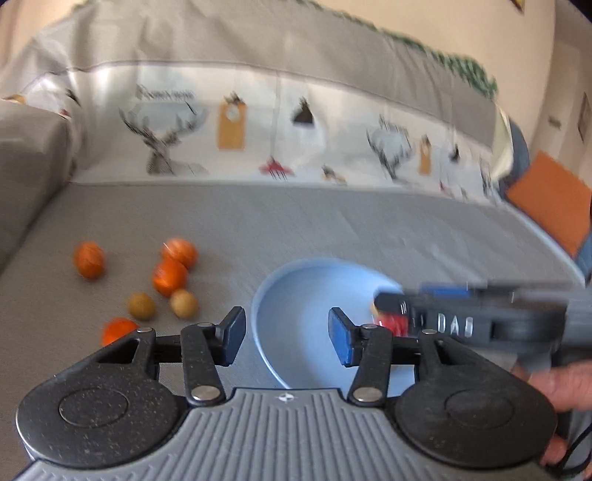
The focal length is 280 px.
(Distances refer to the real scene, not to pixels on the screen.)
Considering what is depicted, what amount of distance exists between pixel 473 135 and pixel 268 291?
1.056 meters

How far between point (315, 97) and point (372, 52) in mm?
236

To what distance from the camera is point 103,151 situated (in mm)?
458

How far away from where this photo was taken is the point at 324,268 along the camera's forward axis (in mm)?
324

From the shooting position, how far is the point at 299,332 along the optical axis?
26.3 centimetres

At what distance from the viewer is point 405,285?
0.366 meters

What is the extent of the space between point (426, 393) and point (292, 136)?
63.3 centimetres

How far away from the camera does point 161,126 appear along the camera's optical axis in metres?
0.504

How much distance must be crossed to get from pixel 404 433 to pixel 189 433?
0.152 feet

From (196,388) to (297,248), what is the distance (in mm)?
326

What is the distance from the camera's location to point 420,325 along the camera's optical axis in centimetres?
14.6

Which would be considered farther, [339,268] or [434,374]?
[339,268]

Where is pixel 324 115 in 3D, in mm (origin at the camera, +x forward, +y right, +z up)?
(620, 87, 325)

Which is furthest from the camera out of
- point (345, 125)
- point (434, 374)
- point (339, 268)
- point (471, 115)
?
point (471, 115)

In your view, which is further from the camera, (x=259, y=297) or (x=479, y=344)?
(x=259, y=297)

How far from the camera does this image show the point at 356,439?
0.151 feet

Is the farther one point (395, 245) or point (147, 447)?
point (395, 245)

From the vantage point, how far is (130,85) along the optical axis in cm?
43.2

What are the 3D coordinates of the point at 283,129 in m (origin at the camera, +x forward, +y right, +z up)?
(0.601, -0.013, 0.274)

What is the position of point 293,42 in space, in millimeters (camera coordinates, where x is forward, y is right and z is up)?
(520, 12, 483)

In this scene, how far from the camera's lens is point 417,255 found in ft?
1.439

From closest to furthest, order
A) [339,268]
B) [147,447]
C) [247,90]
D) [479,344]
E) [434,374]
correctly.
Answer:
1. [147,447]
2. [434,374]
3. [479,344]
4. [339,268]
5. [247,90]

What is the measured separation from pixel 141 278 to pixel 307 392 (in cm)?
26.8
